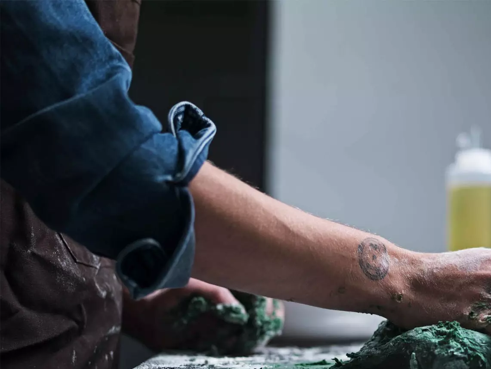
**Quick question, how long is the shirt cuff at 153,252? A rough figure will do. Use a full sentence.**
End to end, the shirt cuff at 153,252 spans about 16 cm.

